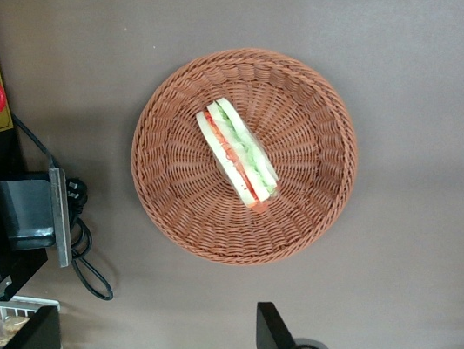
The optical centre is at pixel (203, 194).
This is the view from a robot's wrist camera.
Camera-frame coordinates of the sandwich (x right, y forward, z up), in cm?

(4.1, 39.3, 4.9)

